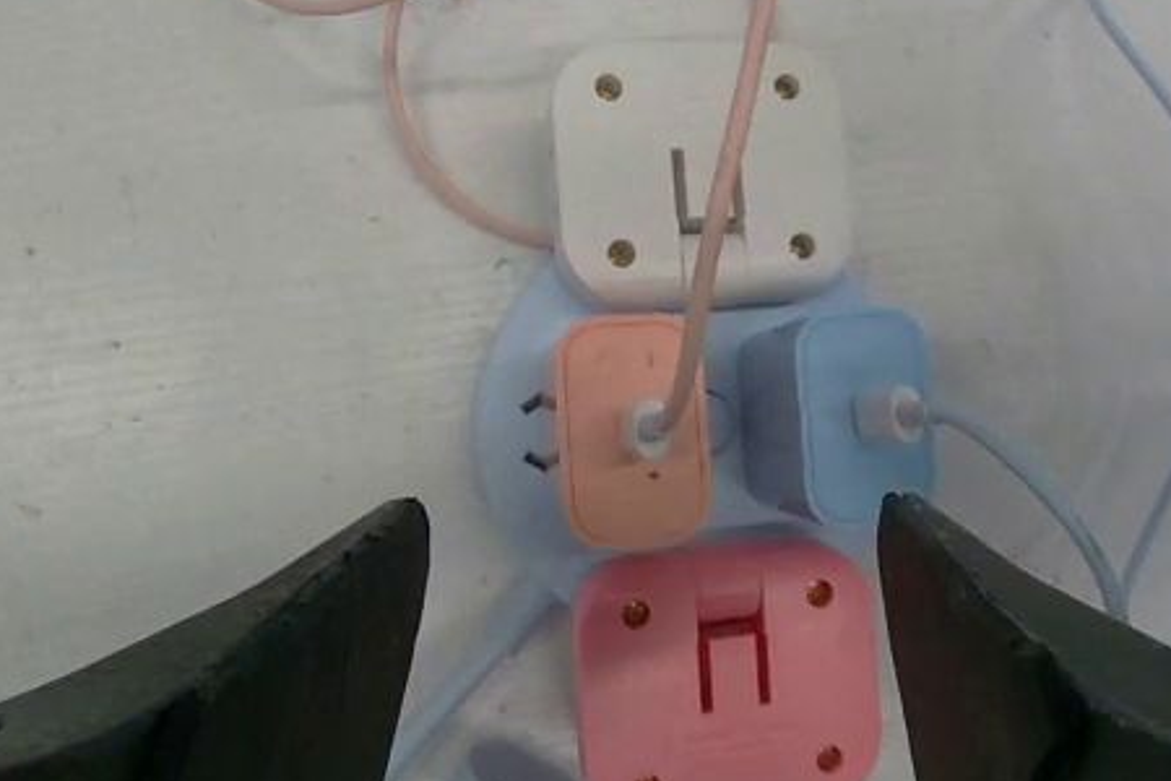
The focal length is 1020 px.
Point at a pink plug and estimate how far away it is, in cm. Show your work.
Location: (727, 657)
Opposite edges: (582, 696), (878, 676)
Span in the image = sqrt((878 - 582)^2 + (696 - 676)^2) = 297 px
True span: about 6.3 cm
Distance = focal length * true span / span in the image = 1020 * 6.3 / 297 = 21.6 cm
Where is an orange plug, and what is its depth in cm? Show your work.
Location: (628, 501)
Opposite edges: (632, 316), (632, 550)
Span in the image = 550 - 316 = 234 px
True span: about 4.2 cm
Distance = focal length * true span / span in the image = 1020 * 4.2 / 234 = 18.3 cm
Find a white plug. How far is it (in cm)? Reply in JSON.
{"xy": [638, 110], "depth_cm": 21.5}
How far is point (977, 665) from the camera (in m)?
0.10
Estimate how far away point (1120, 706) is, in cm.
7.4
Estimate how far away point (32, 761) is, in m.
0.06
